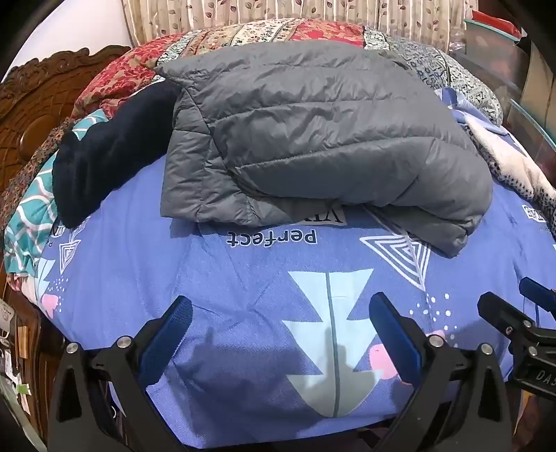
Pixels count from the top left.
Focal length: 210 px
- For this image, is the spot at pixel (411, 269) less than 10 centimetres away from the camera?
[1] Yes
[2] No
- 2
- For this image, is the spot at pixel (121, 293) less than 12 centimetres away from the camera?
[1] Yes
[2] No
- 2
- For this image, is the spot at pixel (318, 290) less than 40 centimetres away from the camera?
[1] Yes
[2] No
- 1
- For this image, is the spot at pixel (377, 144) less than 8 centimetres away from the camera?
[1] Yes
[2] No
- 2
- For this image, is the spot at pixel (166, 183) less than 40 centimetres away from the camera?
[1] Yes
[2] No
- 1
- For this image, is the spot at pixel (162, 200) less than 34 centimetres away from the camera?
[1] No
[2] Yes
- 2
